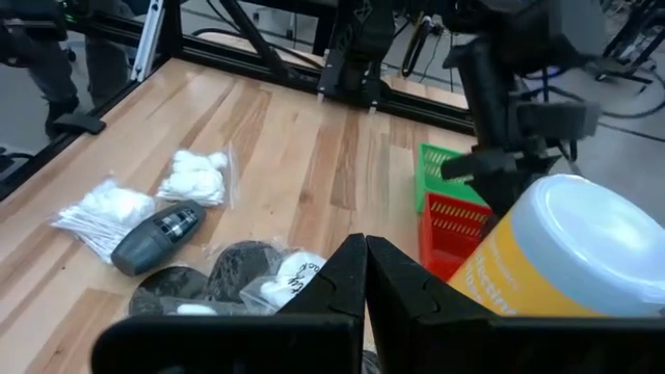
Assuming x increases rightward, does the white lid have a smaller x-coordinate than the image's centre pixel?
Answer: no
If the white lid were moved to the opposite side of the gripper, would it then be to the right of the gripper from the camera's view?
Answer: no
